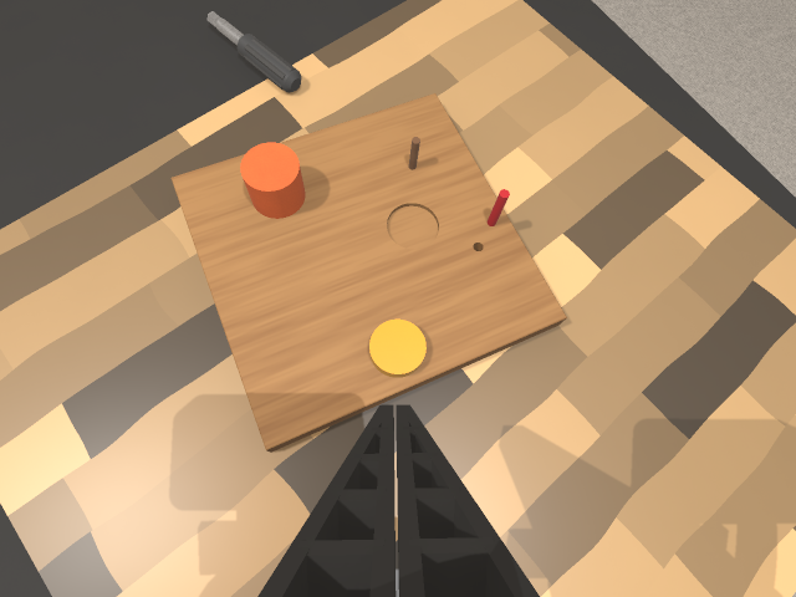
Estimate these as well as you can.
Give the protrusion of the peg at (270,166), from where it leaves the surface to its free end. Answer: About 0.028 m.
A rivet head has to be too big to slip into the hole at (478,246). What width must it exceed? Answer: About 0.006 m.
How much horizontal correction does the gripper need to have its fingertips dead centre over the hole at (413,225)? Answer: About 0.126 m.
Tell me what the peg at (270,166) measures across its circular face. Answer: About 0.031 m.
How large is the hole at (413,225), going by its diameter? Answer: About 0.030 m.
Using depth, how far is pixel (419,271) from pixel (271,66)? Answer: About 0.171 m.
